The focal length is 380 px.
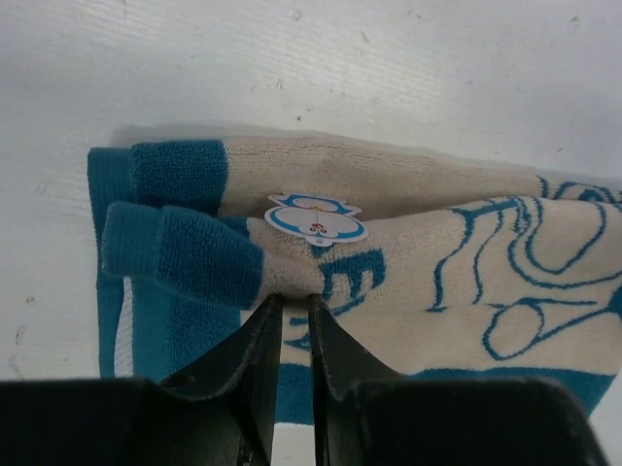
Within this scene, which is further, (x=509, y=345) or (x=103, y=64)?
(x=509, y=345)

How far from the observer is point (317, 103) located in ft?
0.613

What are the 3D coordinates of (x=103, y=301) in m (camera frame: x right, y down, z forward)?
(-0.108, 0.033, 0.189)

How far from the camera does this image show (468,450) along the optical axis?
0.099 ft

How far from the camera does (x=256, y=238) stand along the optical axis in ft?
0.514

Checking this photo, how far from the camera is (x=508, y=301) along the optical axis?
0.234 metres

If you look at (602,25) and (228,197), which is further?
(602,25)

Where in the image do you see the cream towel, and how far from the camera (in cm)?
[466, 184], 21.7 cm

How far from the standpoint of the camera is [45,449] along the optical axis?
30mm

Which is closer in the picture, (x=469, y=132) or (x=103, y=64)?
(x=103, y=64)

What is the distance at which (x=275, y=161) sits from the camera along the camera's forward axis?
184 mm

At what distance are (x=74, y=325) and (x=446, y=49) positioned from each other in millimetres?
243

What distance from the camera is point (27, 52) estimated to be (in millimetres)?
154

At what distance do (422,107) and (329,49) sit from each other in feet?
0.188

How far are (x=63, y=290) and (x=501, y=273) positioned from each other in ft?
0.784

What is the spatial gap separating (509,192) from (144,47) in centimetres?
20.6

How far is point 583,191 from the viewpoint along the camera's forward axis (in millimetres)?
232

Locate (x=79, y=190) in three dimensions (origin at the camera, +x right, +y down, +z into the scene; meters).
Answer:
(-0.112, -0.021, 0.177)
